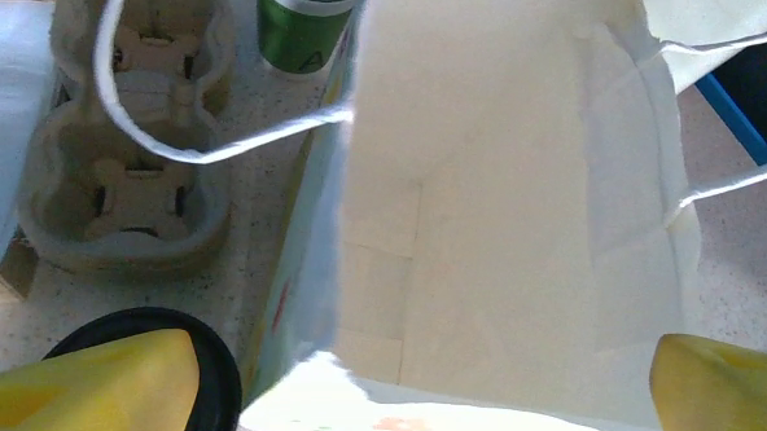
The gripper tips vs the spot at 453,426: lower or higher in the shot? higher
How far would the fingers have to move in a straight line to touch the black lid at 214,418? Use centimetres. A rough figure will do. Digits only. 17
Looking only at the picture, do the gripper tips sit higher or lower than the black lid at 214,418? higher
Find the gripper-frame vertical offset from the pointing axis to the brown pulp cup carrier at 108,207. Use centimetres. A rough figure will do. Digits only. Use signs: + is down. 9
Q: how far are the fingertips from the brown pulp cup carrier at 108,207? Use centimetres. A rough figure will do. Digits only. 29
